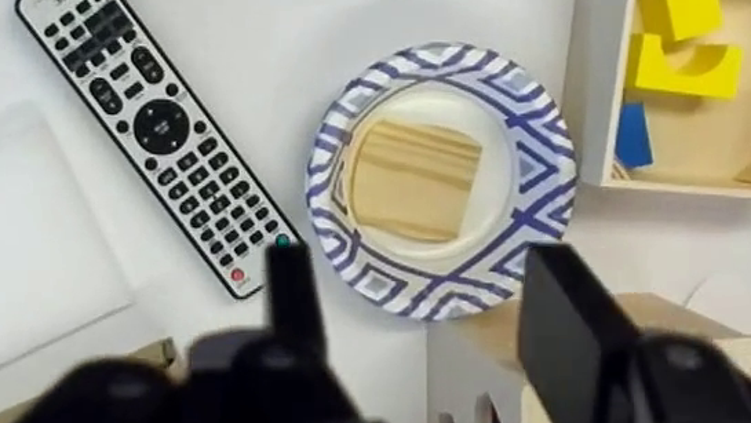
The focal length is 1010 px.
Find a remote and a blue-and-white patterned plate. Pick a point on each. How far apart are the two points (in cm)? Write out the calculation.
Remote: pixel (88, 29), depth ≈ 53.0 cm
Blue-and-white patterned plate: pixel (449, 84), depth ≈ 56.7 cm
Difference in the image plane ≈ 19.9 cm
Depth difference = 56.7 - 53.0 = 3.7 cm
Distance = √(difference in the image plane² + depth difference²) = √(19.9² + 3.7²) = 20.2 cm
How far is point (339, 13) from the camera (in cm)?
56.6
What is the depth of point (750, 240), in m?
0.612
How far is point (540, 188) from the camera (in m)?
0.568
